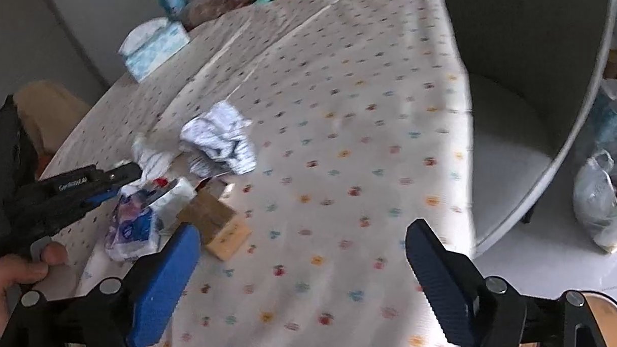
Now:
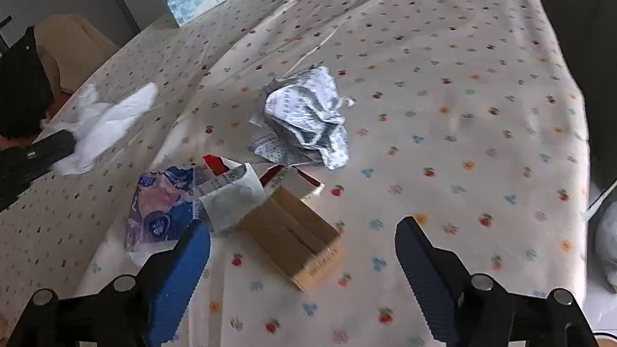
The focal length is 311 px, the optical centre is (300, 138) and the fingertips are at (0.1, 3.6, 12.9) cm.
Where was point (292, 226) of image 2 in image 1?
[209, 214]
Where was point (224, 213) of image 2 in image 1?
[171, 216]
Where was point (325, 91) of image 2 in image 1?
[226, 117]
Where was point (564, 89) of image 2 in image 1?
[445, 73]
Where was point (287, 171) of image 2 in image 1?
[213, 181]
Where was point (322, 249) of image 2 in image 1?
[225, 224]
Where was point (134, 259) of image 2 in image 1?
[111, 256]
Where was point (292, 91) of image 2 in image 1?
[199, 121]
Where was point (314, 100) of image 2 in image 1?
[216, 125]
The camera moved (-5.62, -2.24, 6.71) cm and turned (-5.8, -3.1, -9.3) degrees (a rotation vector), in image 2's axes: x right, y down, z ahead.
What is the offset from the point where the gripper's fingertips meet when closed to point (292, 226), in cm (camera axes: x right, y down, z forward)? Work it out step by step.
In image 1: (209, 214)
Lens distortion: too large to triangulate
Depth ≈ 14.7 cm
Right of the camera = (x - centre x) * depth / focal length = (292 - 300) * 14.7 / 311 = -0.4 cm
Down from the camera = (y - centre y) * depth / focal length = (226 - 138) * 14.7 / 311 = 4.2 cm
From the fingertips = (right, down, depth) - fingertips = (-0.4, 4.2, 14.7) - (0.1, 3.6, 12.9) = (-0.5, 0.6, 1.8) cm
Between the fingers? no
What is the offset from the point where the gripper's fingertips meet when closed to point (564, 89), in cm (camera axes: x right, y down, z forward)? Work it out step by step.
In image 1: (445, 73)
Lens distortion: too large to triangulate
Depth ≈ 18.2 cm
Right of the camera ≈ 21.4 cm
Down from the camera ≈ -4.1 cm
From the fingertips = (right, down, depth) - fingertips = (21.4, -4.1, 18.2) - (0.1, 3.6, 12.9) = (21.3, -7.7, 5.3) cm
Between the fingers? no
